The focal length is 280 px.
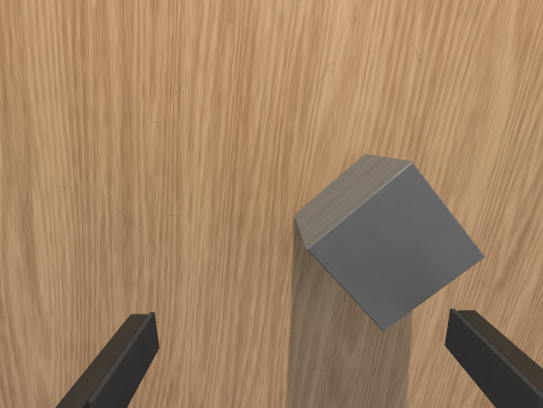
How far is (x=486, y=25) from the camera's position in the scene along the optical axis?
4.66 inches

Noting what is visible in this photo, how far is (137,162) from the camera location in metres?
0.129

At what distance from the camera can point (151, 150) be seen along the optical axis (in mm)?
128

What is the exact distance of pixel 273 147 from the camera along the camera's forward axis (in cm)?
12.9

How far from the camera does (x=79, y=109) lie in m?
0.124

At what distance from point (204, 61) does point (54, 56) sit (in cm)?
6.4

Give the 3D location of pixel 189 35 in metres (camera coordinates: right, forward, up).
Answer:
(-0.035, 0.117, 0.071)

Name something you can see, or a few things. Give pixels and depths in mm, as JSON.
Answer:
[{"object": "block", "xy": [386, 237], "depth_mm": 93}]

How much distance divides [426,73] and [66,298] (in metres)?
0.206

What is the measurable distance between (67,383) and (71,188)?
114 millimetres

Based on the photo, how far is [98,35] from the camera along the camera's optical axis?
117mm

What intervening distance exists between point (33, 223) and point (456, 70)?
20.9cm

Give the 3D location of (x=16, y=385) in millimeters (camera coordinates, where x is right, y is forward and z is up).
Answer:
(-144, 157, -102)

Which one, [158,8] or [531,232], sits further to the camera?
[531,232]

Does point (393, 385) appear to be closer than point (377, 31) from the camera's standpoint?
No

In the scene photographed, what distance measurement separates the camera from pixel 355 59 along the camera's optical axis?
0.121 meters

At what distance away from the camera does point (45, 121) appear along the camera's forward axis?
125 mm
